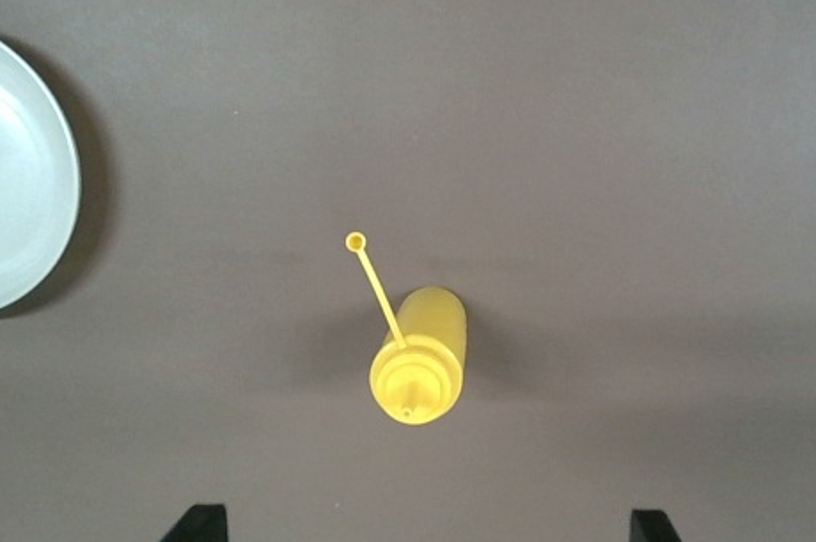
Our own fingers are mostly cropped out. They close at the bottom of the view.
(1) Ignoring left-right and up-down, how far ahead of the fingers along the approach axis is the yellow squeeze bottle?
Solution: 179mm
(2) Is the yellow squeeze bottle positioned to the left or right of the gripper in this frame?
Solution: left
